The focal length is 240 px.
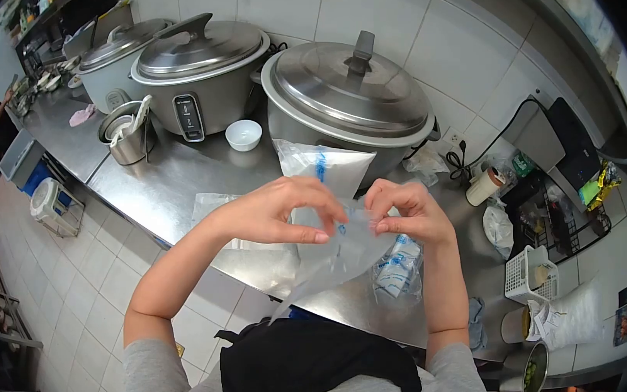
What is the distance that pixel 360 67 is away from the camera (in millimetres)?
486

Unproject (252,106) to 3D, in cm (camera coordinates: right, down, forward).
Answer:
(-18.2, -27.5, 67.7)

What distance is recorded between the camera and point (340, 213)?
26.0cm

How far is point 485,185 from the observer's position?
0.653 meters

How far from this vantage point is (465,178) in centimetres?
76.1

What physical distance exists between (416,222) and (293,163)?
182 millimetres

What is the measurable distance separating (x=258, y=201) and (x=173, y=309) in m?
0.199

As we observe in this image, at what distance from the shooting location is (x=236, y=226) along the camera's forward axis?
8.87 inches

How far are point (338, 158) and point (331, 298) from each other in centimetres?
34.3

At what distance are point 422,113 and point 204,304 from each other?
134.0 centimetres

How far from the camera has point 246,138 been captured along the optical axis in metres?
0.670

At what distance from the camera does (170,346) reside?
0.654 ft

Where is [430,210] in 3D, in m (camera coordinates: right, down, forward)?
(0.134, 0.015, 0.249)

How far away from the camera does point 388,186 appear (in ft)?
0.936

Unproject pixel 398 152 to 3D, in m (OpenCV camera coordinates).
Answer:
(0.217, -0.113, 0.576)

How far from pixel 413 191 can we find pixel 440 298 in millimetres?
182

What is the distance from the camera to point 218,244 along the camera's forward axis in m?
0.240
